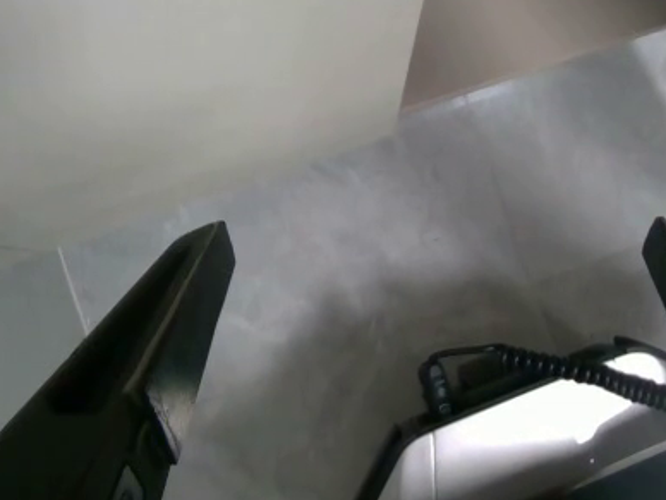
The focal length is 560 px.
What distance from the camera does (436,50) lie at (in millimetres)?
645

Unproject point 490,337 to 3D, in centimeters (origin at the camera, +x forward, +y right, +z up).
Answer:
(70.3, 20.3, -11.3)

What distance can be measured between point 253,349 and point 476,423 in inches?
13.31

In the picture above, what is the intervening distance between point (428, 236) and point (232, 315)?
264mm

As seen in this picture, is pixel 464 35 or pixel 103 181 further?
pixel 464 35

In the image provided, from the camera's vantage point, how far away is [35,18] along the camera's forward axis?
0.813 feet

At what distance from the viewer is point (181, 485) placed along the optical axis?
2.356 ft

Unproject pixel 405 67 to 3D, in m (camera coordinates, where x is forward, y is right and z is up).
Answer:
(0.453, 0.060, 0.147)

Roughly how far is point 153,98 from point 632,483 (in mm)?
481

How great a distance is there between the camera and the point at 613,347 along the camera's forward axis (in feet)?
1.58

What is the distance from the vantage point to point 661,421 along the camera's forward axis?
452mm

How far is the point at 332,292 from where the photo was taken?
2.328 feet

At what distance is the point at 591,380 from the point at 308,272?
0.37 metres

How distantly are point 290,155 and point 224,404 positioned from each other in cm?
32.6

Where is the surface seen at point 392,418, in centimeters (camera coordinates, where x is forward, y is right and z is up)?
(71.1, 7.7, -21.6)

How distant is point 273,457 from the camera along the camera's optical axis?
2.356 feet

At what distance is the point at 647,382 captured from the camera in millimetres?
449

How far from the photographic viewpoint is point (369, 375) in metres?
0.71

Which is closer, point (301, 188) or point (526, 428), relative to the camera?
point (526, 428)

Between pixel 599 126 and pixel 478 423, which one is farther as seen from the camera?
pixel 599 126

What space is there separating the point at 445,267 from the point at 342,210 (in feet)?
0.49
